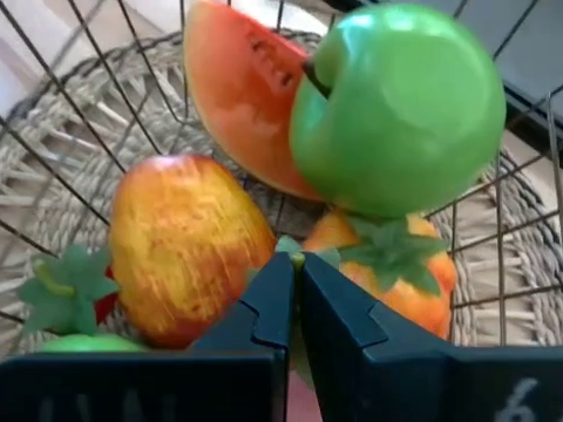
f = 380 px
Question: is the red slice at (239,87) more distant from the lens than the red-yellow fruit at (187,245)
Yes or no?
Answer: Yes.

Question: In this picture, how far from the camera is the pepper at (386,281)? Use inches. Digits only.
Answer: 5.7

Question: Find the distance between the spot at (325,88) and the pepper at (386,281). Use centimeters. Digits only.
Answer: 7.5

